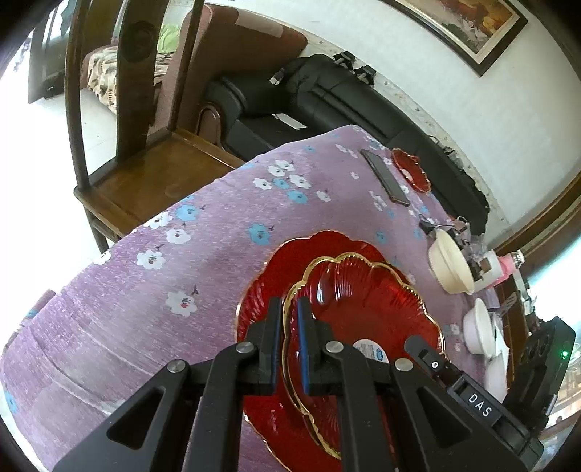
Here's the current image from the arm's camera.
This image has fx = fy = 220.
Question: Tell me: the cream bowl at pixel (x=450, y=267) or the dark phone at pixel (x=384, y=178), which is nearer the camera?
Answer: the cream bowl

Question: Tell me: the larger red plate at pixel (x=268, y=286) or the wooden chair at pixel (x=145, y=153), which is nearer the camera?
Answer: the larger red plate

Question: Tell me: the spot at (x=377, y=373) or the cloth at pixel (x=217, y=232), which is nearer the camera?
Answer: the spot at (x=377, y=373)

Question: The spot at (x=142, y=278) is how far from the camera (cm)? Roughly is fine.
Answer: ~13 cm

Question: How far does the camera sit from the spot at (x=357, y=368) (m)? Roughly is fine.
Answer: ~0.07 m

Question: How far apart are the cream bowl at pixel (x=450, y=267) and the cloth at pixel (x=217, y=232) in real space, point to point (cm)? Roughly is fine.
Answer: ~36 cm

